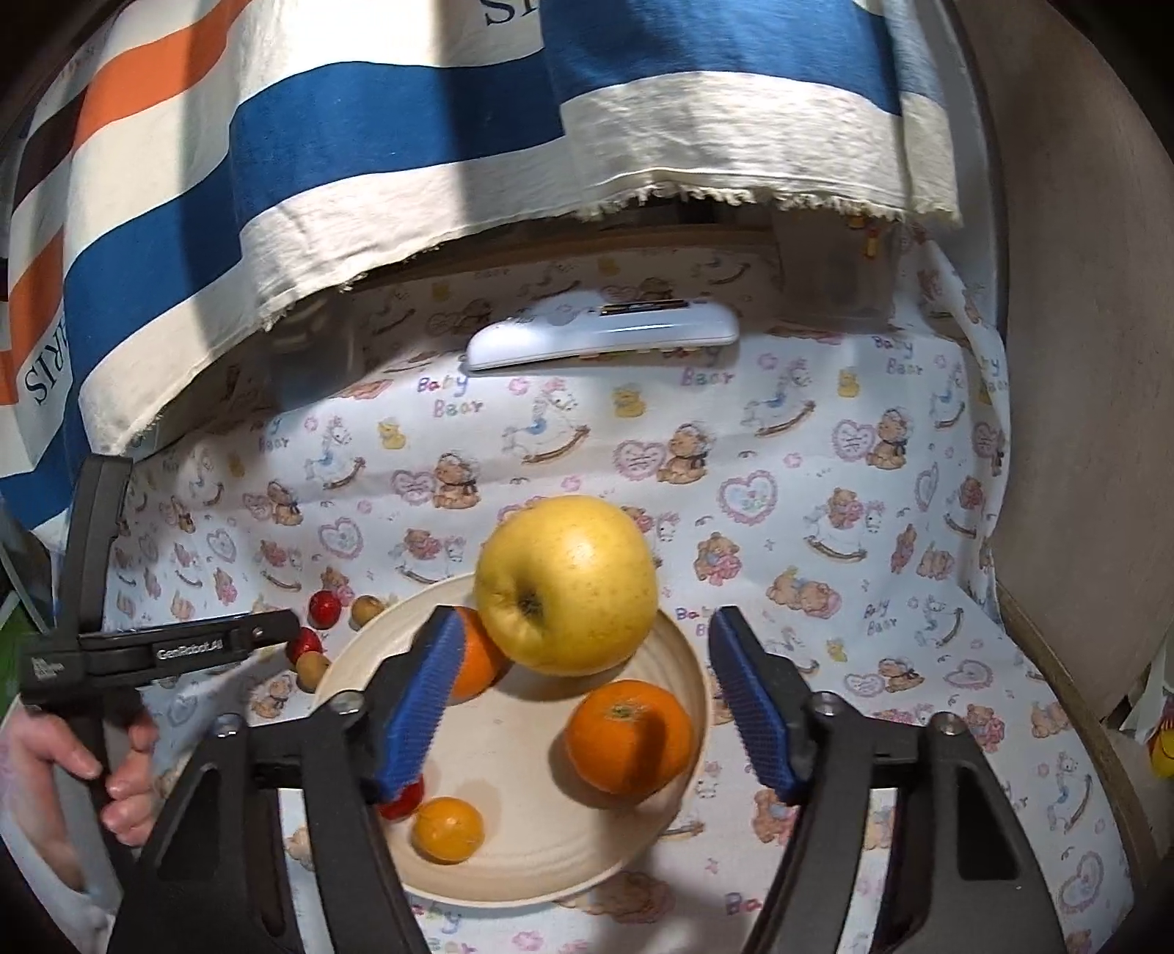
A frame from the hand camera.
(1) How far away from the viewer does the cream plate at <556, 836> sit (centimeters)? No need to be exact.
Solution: 14
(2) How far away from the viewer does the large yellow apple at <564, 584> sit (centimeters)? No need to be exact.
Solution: 17
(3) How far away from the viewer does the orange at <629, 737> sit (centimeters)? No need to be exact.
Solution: 15
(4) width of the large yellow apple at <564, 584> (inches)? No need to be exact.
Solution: 3
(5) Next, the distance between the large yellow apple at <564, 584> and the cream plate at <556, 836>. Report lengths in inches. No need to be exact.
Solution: 4
